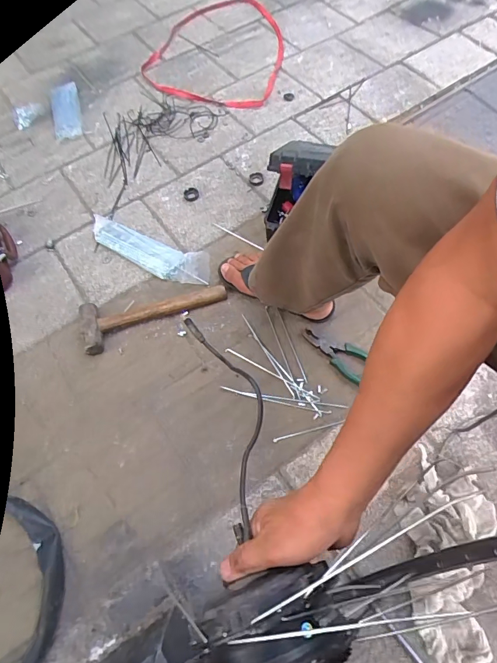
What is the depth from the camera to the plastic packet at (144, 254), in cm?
96.4
